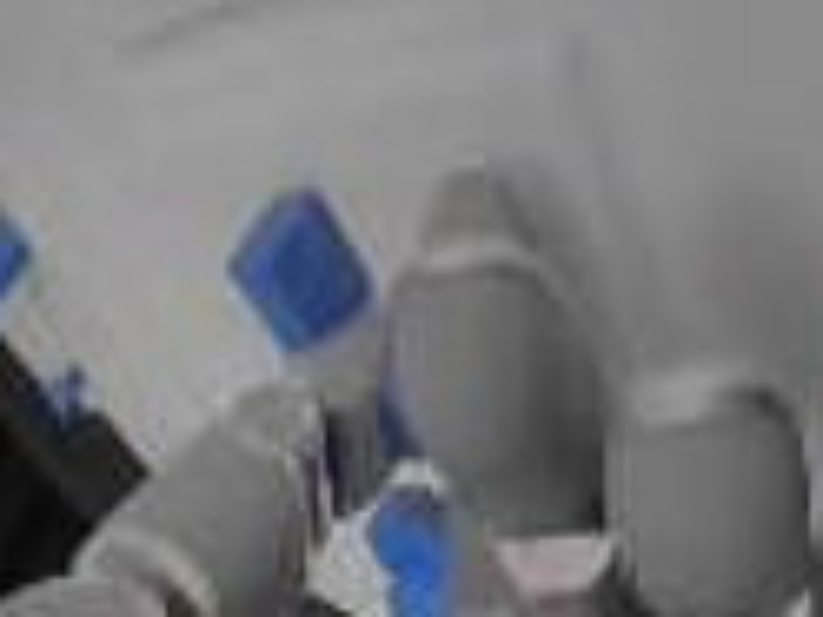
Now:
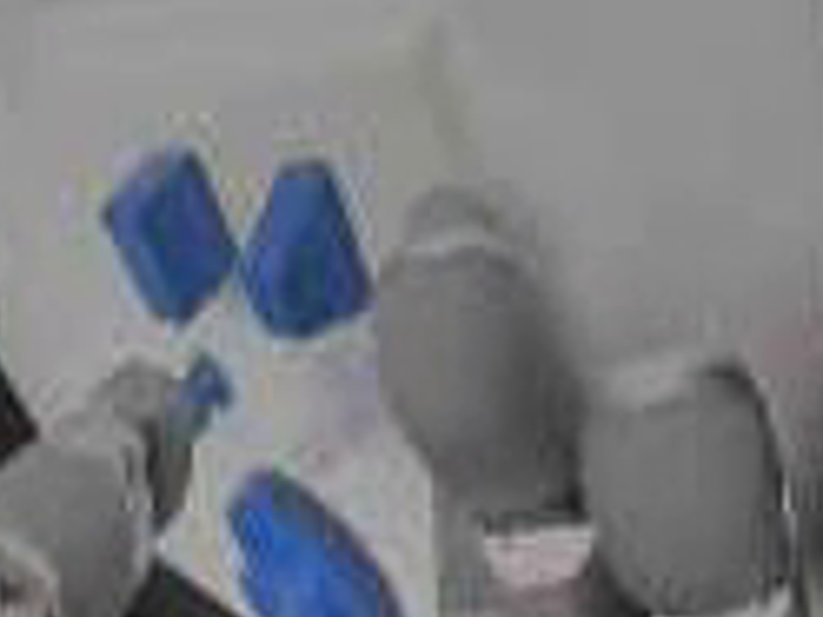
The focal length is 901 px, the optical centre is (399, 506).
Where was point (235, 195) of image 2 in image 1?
[364, 226]
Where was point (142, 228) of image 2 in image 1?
[272, 274]
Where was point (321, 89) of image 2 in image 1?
[454, 109]
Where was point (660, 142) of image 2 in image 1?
[821, 117]
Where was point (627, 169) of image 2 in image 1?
[787, 148]
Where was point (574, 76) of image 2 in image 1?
[725, 62]
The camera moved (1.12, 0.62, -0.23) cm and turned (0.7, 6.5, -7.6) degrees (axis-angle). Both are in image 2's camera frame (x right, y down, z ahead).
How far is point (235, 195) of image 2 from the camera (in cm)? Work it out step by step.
In image 1: (364, 226)
Lens distortion: too large to triangulate
Depth ≈ 15.4 cm
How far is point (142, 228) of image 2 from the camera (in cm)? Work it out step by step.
In image 1: (272, 274)
Lens distortion: too large to triangulate
Depth ≈ 15.0 cm
